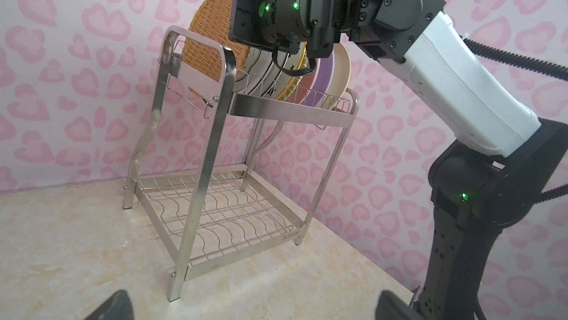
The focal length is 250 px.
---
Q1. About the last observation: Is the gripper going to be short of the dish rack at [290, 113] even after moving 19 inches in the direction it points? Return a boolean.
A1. false

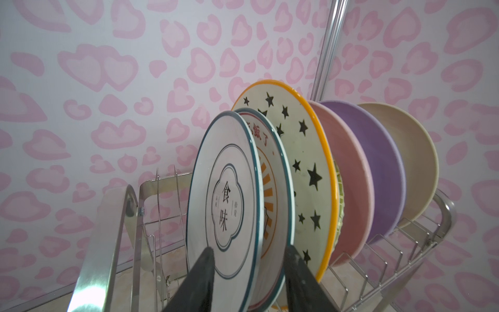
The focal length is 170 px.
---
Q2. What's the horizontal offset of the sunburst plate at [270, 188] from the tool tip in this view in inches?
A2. Roughly 0.8 inches right.

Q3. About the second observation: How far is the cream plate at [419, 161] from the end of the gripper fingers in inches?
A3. About 10.2 inches from the cream plate at [419, 161].

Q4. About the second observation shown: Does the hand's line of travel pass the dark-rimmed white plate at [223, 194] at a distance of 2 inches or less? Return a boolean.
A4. true

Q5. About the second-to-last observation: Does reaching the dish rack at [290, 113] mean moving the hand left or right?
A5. Easy: right.

